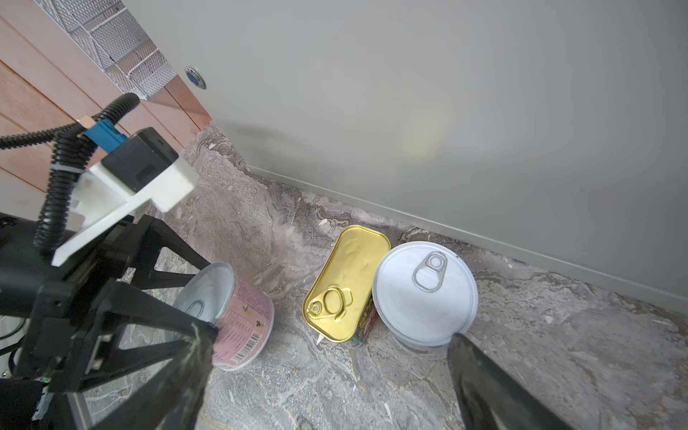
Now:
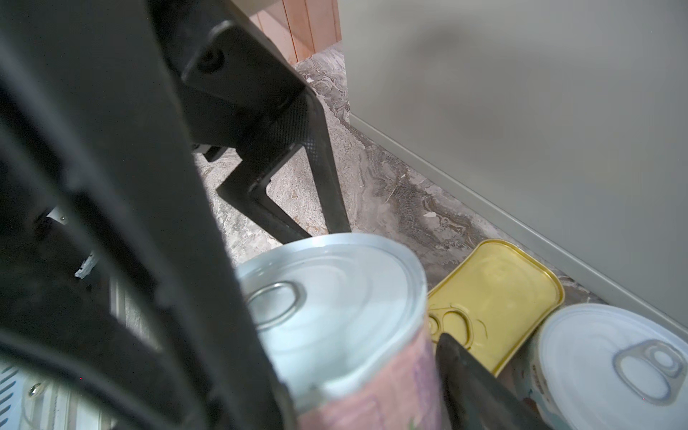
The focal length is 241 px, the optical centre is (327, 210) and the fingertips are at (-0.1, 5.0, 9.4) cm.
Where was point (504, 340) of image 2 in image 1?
[361, 293]
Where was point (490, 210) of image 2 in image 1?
[358, 202]
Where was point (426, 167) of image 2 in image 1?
[312, 187]
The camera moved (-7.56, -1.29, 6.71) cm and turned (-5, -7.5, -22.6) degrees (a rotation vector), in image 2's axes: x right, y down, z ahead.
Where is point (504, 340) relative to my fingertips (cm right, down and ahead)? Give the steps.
Match in image 1: (361, 293)
Lens distortion: small
With the camera's turn undone = (361, 293) rotated by (5, 7.5, 22.6) degrees = (361, 284)
Parallax in x = 361 - 504 = -143 px
Pixels from centre = 361 - 327 = 34 px
Depth = (focal length * move right - pixels from centre * move ahead) / parallax = (241 * (-7.56) - 34 * 6.71) / (-143) = (-1821.96 - 228.14) / (-143) = -2050.1 / (-143) = 14.3 cm
Right of the camera: about 10.6 cm
Down from the camera: about 7.3 cm
From the fingertips = (right, down, depth) - fingertips = (10.6, 7.3, 14.3) - (-0.1, 5.0, 9.4) = (10.7, 2.3, 4.9) cm
Between the fingers? no
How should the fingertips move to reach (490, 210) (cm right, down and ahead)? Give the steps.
Match in image 1: (358, 202)
Lens distortion: small
With the camera's turn undone = (358, 202) rotated by (5, 7.5, 22.6) degrees = (395, 200)
Parallax in x = 395 - 490 = -95 px
Pixels from centre = 395 - 327 = 68 px
Depth = (focal length * move right - pixels from centre * move ahead) / parallax = (241 * (-7.56) - 68 * 6.71) / (-95) = (-1821.96 - 456.28) / (-95) = -2278.24 / (-95) = 24.0 cm
Right of the camera = (x - centre x) * depth / focal length = (490 - 327) * 24.0 / 241 = 16.2 cm
Down from the camera = (y - centre y) * depth / focal length = (210 - 210) * 24.0 / 241 = 0.0 cm
From the fingertips = (right, down, depth) - fingertips = (16.2, 0.0, 24.0) - (-0.1, 5.0, 9.4) = (16.3, -5.0, 14.6) cm
Between the fingers? no
